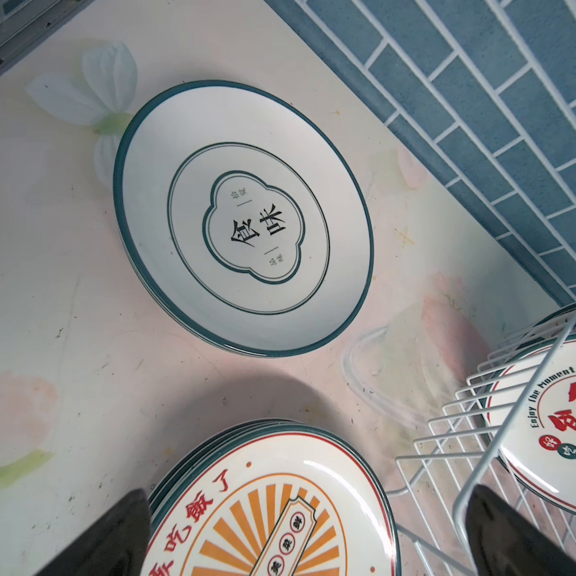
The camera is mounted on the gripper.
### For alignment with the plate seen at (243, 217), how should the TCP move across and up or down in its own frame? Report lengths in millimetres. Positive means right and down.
(-47, -38)

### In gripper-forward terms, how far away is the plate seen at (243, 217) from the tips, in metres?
0.198

